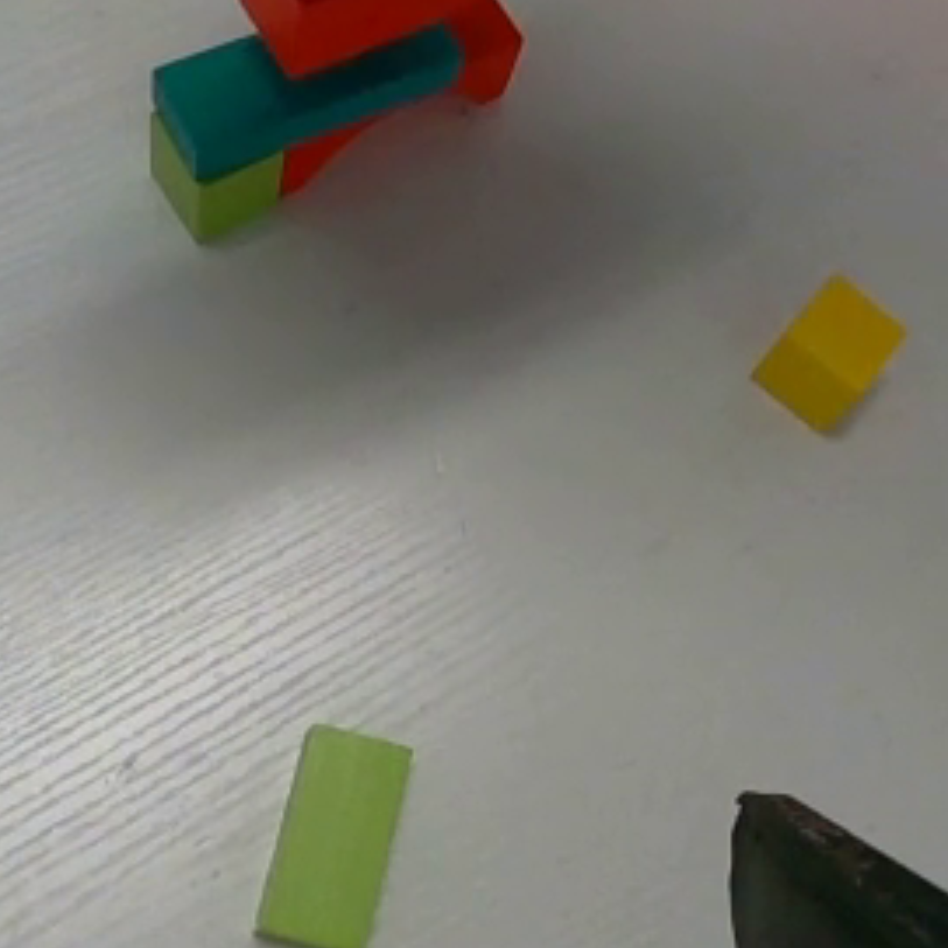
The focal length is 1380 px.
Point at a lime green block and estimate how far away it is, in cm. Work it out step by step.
Position in the image: (327, 872)
Edges: (309, 945), (362, 734)
Span in the image = sqrt((362 - 309)^2 + (945 - 734)^2) = 218 px
Actual span: about 5.0 cm
Distance from the camera = focal length * actual span / span in the image = 1380 * 5.0 / 218 = 31.7 cm
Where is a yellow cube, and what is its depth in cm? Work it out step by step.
Position in the image: (841, 341)
Edges: (788, 408), (874, 302)
Span in the image = sqrt((874 - 788)^2 + (408 - 302)^2) = 136 px
Actual span: about 3.4 cm
Distance from the camera = focal length * actual span / span in the image = 1380 * 3.4 / 136 = 34.5 cm
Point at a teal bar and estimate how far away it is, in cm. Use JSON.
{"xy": [225, 103], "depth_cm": 33.0}
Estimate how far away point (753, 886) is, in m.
0.138
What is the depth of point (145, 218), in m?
0.359
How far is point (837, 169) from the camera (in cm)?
39.7
